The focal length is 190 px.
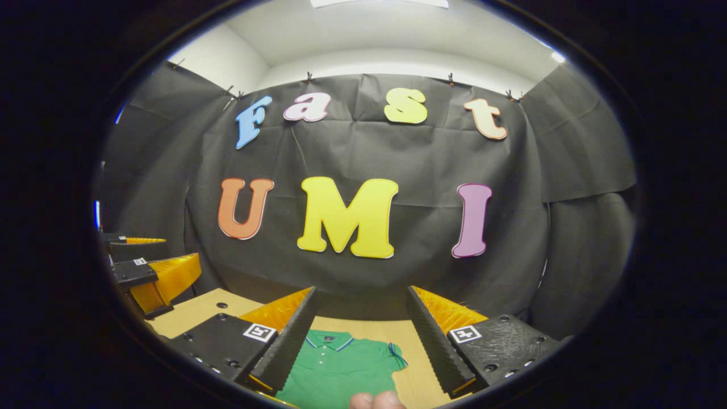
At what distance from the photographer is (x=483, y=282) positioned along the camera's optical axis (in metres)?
0.573

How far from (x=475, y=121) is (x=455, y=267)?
74.1cm

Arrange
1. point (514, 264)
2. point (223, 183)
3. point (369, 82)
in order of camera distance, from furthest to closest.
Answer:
point (369, 82), point (223, 183), point (514, 264)

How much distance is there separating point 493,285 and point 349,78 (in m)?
1.338

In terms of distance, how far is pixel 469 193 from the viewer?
1.930 ft

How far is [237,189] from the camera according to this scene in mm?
650

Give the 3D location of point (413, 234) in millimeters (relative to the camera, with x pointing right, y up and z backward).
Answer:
(166, -97, -600)

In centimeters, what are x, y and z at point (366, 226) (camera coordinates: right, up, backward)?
(0.7, -6.8, -61.3)

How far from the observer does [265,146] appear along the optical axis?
0.688 m

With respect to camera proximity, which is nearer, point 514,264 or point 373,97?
point 514,264

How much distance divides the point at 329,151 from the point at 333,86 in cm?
48.6

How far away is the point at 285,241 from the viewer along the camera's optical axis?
0.620m

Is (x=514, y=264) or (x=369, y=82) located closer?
(x=514, y=264)

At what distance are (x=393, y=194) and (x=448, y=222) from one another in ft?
0.752

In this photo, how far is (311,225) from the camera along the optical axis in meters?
0.626

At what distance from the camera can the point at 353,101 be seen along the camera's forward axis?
0.715 metres

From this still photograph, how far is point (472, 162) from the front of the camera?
62.5cm

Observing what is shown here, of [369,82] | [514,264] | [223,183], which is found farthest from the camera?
[369,82]

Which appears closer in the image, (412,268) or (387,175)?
(412,268)

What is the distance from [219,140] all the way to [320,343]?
3.929 feet

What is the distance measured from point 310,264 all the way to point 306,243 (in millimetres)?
88

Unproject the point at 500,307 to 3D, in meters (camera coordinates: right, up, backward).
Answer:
(0.606, -0.497, -0.514)

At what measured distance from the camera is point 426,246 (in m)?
0.588
